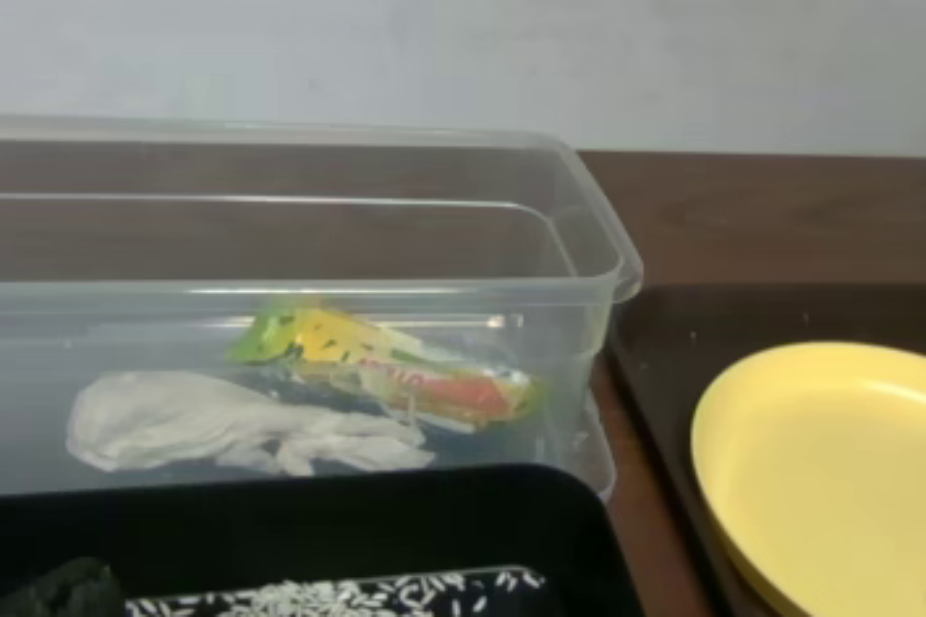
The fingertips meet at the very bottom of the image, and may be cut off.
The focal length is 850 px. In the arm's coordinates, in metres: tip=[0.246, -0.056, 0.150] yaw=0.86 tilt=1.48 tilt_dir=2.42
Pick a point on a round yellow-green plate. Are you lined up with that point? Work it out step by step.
Round yellow-green plate: at (874, 461)
Spot straight below the gripper: below the image
Gap right in the image ≈ 0.171 m
Gap up in the image ≈ 0.207 m
Image right, in the arm's axes = (cos(yaw), sin(yaw)) = (cos(0.86), sin(0.86)) = (0.652, 0.758)
Image up, in the arm's axes = (-sin(yaw), cos(yaw)) = (-0.758, 0.652)
Move = gap right × image right + gap up × image up = 0.171 × (0.652, 0.758) + 0.207 × (-0.758, 0.652) = (-0.045, 0.265) m
Goal = tip + move = (0.246, -0.056) + (-0.045, 0.265) = (0.201, 0.209) m
Distance to move = √((-0.045)² + 0.265²) = 0.269 m
Lined up (within 0.02 m)? 0.269 ≥ 0.02, so no
